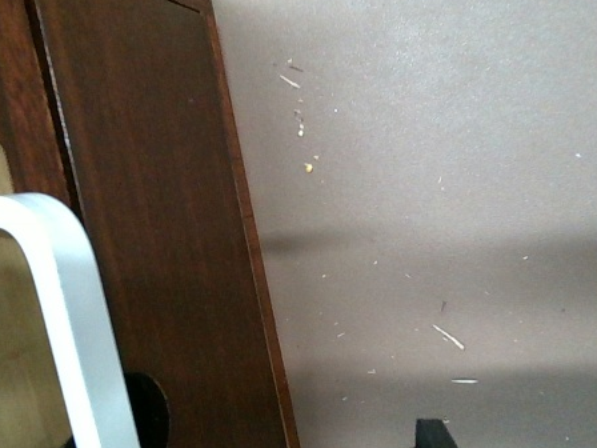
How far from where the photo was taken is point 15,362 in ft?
0.429

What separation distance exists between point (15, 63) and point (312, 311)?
0.171 m

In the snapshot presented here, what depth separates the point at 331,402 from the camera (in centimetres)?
26.7

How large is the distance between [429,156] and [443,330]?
0.080m

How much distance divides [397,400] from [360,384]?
0.065ft

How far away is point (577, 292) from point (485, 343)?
44mm

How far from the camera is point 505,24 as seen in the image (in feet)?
0.691

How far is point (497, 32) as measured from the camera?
21.2 cm

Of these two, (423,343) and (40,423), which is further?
(423,343)

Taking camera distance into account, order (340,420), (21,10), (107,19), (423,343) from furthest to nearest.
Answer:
(340,420), (423,343), (107,19), (21,10)

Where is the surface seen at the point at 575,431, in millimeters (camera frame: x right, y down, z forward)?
(122, 91, 222)

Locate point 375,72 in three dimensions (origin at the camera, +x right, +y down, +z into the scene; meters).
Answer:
(0.034, -0.067, 0.234)

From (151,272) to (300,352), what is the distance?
0.359 ft

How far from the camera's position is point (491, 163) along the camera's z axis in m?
0.220

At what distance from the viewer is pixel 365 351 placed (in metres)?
0.255

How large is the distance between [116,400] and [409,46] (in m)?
0.184

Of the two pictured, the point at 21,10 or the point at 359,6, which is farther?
the point at 359,6

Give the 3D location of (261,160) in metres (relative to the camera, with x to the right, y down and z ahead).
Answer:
(-0.019, -0.032, 0.262)

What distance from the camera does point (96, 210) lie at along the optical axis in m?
0.169

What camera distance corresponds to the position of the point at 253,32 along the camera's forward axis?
0.253 m

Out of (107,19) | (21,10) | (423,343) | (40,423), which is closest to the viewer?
(40,423)

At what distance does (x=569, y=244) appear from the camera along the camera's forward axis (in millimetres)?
213

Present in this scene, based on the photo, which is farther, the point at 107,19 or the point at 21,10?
the point at 107,19
